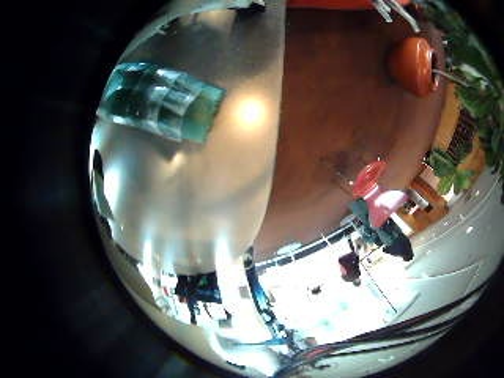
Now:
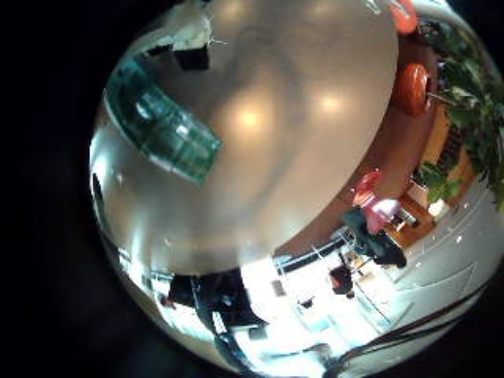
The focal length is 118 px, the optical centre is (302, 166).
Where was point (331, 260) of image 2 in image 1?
[340, 247]
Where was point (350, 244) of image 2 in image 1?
[360, 231]
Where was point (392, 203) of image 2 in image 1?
[397, 196]
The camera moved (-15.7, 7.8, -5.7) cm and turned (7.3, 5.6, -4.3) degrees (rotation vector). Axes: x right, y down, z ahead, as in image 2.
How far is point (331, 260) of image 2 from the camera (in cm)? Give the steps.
Same point in image 1: (340, 247)
Lens distortion: too large to triangulate
Depth ≈ 259.2 cm
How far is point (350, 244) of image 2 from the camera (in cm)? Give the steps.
Same point in image 1: (360, 231)
Lens distortion: too large to triangulate
Depth ≈ 281.0 cm
